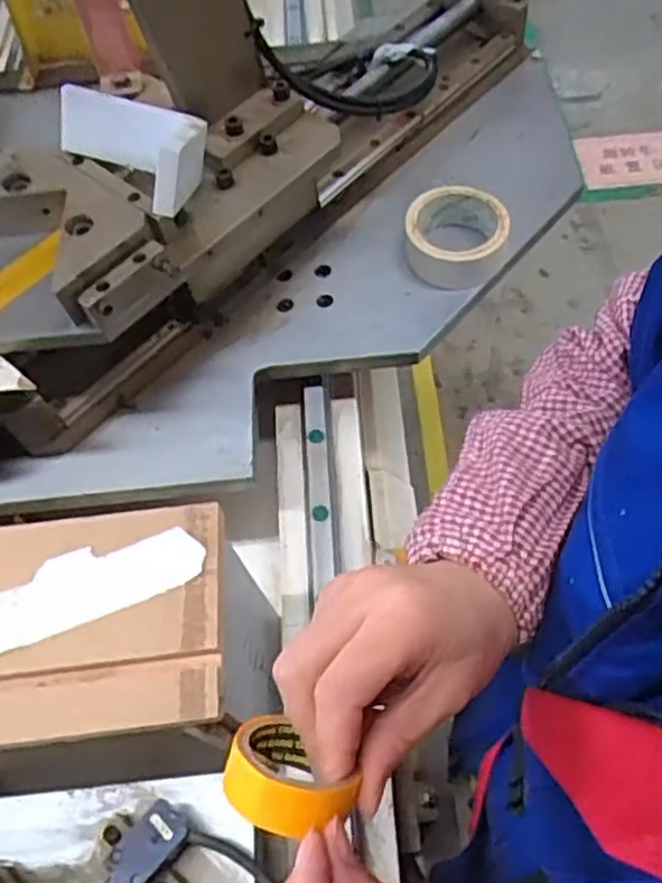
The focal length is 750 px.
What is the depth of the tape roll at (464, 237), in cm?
74.1
